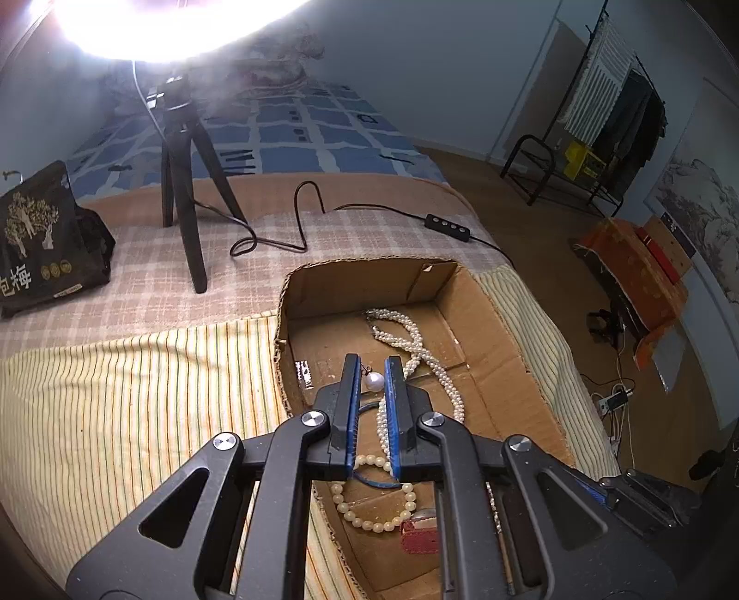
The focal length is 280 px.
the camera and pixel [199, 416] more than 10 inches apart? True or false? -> False.
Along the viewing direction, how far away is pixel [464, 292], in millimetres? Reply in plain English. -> Seen from the camera, pixel [464, 292] lies at a depth of 254 millimetres.
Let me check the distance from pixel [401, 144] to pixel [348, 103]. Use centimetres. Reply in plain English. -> The estimated distance from pixel [348, 103] to pixel [401, 144] is 39.0 centimetres.
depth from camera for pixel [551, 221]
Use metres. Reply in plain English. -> The camera is separated from pixel [551, 221] by 1.442 metres.
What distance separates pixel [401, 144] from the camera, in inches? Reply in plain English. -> Relative to the camera, pixel [401, 144] sits at a depth of 26.0 inches.
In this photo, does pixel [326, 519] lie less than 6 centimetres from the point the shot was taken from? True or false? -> False.
